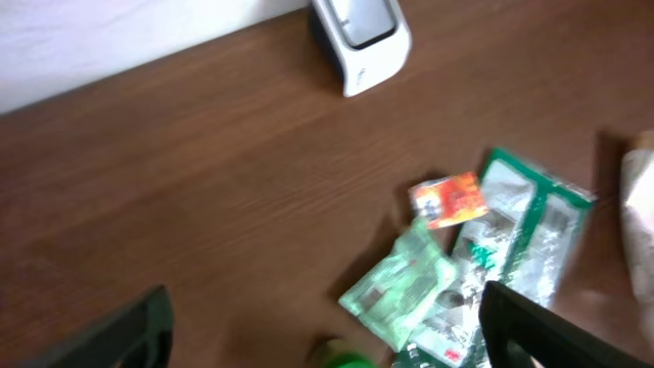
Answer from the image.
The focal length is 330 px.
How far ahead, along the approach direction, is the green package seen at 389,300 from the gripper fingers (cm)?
Around 19.0cm
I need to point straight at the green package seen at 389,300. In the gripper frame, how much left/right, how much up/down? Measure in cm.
Right 6.5cm, down 19.0cm
